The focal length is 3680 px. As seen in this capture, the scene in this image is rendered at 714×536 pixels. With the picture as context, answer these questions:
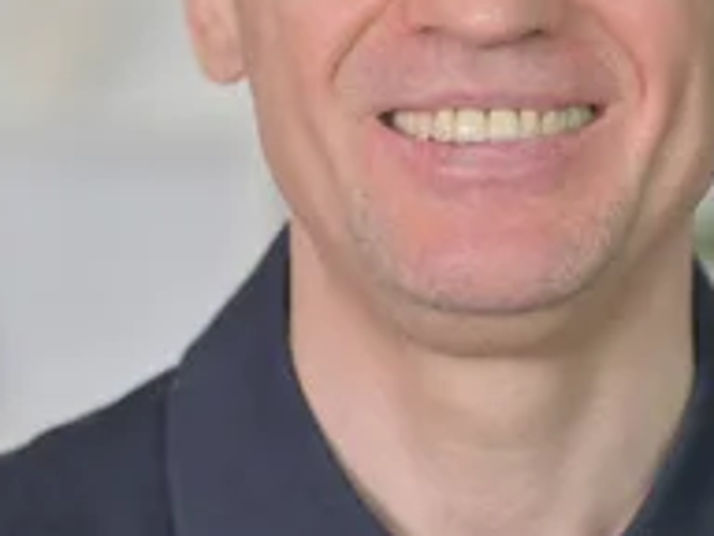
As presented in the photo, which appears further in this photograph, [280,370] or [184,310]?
[184,310]

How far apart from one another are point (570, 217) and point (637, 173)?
1.5 inches

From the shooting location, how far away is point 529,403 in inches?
65.4

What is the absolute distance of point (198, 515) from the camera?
1.70 m

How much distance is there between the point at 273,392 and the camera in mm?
1737

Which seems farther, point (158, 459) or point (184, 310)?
point (184, 310)

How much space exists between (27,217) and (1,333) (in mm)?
141

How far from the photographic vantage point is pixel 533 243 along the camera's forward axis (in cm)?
160

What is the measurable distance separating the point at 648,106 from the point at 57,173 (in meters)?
2.85

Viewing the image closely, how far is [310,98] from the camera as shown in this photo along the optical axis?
1.64m

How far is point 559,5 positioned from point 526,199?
0.28 feet

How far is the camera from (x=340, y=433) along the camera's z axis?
1.73m

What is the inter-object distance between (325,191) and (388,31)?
0.26ft

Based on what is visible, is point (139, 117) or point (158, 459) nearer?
point (158, 459)

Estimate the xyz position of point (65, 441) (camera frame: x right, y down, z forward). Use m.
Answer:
(-0.14, 0.08, 1.76)

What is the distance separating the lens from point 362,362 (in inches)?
67.4

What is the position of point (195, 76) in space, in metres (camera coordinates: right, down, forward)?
(-0.19, -0.23, 4.39)

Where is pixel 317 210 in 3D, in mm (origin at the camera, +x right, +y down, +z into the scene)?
(-17, -26, 1651)

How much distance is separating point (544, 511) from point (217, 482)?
15cm

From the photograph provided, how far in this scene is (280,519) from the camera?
5.50 ft

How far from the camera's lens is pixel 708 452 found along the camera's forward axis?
68.2 inches
